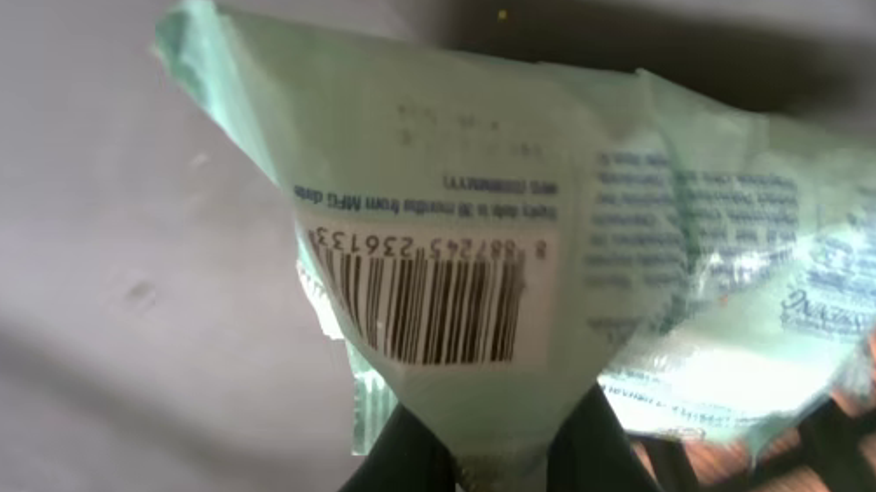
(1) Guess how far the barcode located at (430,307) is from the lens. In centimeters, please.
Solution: 7.0 centimeters
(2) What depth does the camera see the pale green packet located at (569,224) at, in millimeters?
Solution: 78 millimeters
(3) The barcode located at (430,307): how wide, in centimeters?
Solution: 1.4 centimeters
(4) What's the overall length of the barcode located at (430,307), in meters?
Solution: 0.022 meters
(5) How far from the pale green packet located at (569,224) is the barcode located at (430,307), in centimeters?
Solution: 2.2 centimeters
